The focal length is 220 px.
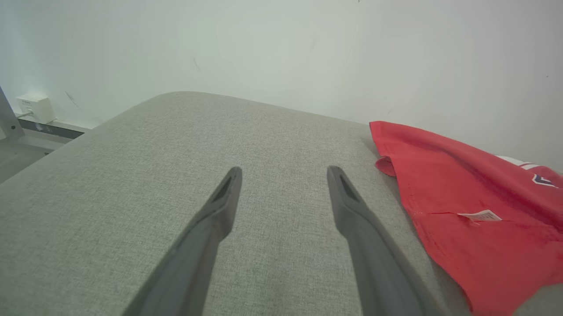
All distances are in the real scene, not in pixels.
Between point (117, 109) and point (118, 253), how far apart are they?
72.0 centimetres

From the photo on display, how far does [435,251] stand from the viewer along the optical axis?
20.8 centimetres

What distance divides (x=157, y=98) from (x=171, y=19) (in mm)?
271

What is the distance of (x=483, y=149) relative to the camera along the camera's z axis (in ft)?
2.202

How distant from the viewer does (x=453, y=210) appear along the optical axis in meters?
0.237

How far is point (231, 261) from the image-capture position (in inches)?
7.15

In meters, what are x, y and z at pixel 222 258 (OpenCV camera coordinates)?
(-0.052, 0.079, 0.182)

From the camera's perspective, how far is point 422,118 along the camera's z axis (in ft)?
2.085

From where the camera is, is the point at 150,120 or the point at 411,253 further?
the point at 150,120

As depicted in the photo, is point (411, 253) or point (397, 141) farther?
point (397, 141)

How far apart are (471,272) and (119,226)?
32.3 cm

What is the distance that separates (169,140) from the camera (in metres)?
0.295

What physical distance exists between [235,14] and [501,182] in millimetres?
643

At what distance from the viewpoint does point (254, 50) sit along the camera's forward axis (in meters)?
0.574

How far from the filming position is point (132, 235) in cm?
18.4

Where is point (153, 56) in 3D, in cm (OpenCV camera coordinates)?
(-37.6, -32.2, 59.8)

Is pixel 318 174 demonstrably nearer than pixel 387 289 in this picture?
No

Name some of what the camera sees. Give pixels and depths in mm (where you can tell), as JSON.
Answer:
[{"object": "garment", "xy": [475, 206], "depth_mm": 252}, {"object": "wall socket", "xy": [35, 107]}]
